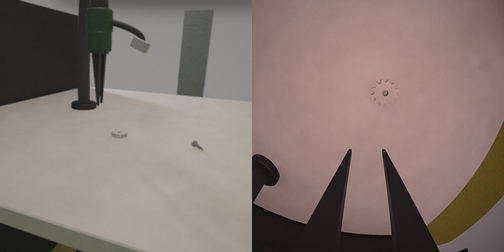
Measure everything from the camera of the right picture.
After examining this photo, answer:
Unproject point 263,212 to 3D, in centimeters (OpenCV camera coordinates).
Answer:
(-43.3, 33.9, 31.3)

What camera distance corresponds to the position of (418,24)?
0.527ft

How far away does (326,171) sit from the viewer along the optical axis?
252 mm

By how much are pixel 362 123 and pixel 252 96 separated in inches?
8.63

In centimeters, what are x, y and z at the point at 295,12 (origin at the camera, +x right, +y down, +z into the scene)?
(-12.1, -17.8, 12.9)

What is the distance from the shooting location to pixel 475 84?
207 mm

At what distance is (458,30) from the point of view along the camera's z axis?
0.543 ft

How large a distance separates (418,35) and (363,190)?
0.32 metres

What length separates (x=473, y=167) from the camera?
0.987 feet

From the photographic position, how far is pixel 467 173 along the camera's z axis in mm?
307

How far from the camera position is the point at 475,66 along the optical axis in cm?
19.3

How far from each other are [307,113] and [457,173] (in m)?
0.36

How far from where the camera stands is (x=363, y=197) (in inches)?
11.62

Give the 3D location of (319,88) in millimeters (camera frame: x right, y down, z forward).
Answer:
(-88, -57, 187)

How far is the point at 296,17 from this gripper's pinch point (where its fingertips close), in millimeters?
224

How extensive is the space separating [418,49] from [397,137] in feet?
0.49

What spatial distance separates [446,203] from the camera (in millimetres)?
358

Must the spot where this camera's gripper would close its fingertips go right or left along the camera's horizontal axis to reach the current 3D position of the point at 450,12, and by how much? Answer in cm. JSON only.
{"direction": "right", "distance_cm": 14.2}

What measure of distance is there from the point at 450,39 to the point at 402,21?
8.5cm

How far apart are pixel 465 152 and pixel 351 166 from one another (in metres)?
0.26
